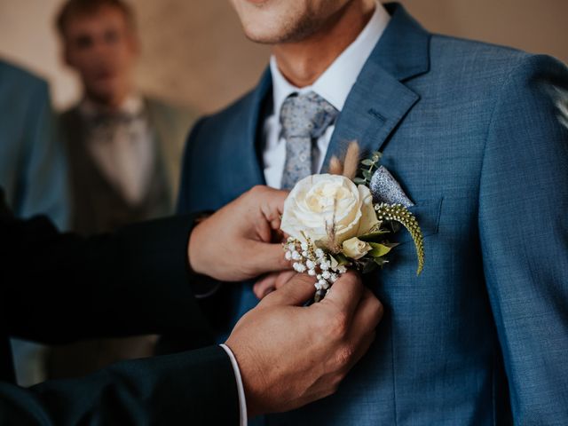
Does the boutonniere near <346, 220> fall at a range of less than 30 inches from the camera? No.
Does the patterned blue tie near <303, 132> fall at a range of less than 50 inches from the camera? No.
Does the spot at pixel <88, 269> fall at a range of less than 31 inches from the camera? No.
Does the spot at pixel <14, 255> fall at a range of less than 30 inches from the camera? No.
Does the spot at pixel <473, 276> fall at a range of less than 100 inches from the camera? Yes.
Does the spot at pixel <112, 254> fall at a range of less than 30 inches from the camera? No.
